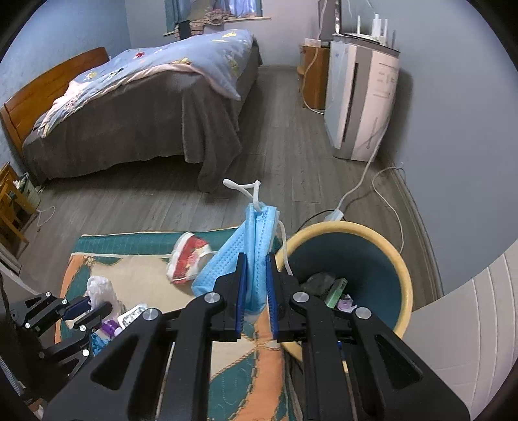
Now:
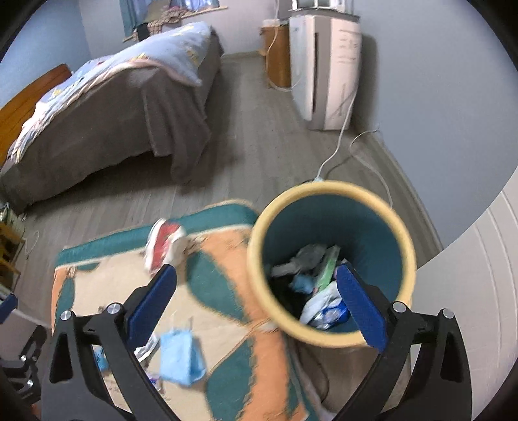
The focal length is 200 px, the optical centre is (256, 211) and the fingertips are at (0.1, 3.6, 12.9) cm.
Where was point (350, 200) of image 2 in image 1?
[365, 242]
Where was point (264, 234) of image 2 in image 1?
[284, 262]
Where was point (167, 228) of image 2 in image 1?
[195, 242]
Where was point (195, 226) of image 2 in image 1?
[221, 245]
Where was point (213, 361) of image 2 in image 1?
[218, 367]
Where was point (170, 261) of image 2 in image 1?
[195, 274]
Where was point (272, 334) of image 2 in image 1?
[275, 352]
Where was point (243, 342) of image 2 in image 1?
[249, 355]
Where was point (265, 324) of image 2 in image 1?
[271, 342]
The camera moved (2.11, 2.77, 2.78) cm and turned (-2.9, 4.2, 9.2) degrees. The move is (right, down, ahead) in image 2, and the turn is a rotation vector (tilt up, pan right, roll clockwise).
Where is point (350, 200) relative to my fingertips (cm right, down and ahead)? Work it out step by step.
Same point in image 1: (365, 242)
Lens distortion: too large to triangulate
Depth by eye ≈ 32.4 cm
Right of the camera ≈ 16.6 cm
Down from the camera ≈ -1.9 cm
Offset = (right, down, depth) - fingertips = (16.6, -1.9, 32.4) - (0.1, 3.6, 12.9) = (16.5, -5.5, 19.5) cm
Would the fingertips close on that exact spot? no
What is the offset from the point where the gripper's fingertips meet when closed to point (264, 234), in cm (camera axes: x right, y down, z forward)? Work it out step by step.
Same point in image 1: (284, 262)
Lens distortion: too large to triangulate
Depth by eye ≈ 28.2 cm
Right of the camera = (x - centre x) * depth / focal length = (264 - 256) * 28.2 / 200 = 1.1 cm
Down from the camera = (y - centre y) * depth / focal length = (234 - 211) * 28.2 / 200 = 3.2 cm
Offset = (right, down, depth) - fingertips = (1.1, 3.2, 28.2) - (0.1, 3.6, 12.9) = (1.0, -0.4, 15.3) cm
Would the fingertips close on that exact spot? no
